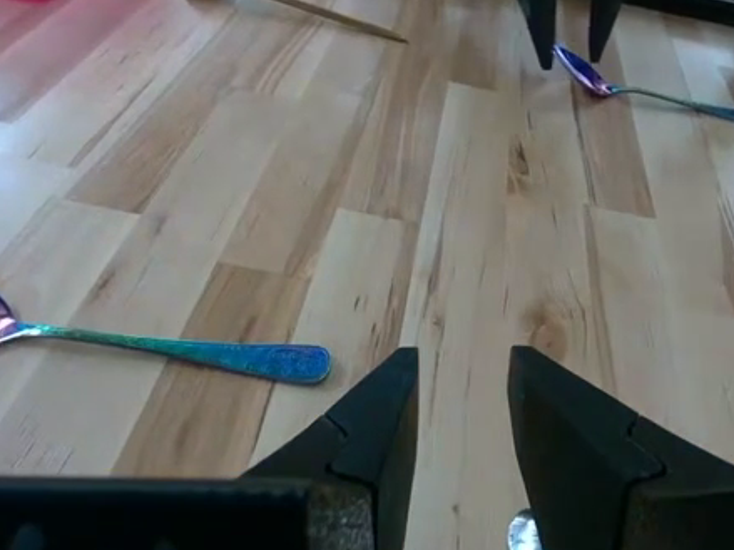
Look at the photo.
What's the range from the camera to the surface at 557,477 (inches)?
3.0 in.

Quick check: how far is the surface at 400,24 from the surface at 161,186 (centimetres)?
24.0 cm.

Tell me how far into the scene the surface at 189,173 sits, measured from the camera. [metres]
0.292 m.

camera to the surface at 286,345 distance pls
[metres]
0.226 m.

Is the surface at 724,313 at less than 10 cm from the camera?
Nope.

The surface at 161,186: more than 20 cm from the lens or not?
Yep.

